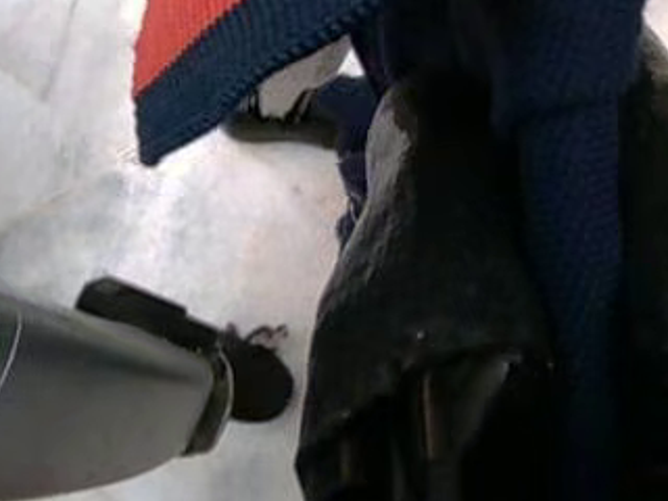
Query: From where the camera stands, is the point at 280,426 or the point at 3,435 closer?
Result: The point at 3,435
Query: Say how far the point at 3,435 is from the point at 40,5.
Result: About 647 millimetres
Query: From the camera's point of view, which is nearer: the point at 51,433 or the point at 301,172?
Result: The point at 51,433
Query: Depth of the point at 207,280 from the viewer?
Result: About 804 millimetres
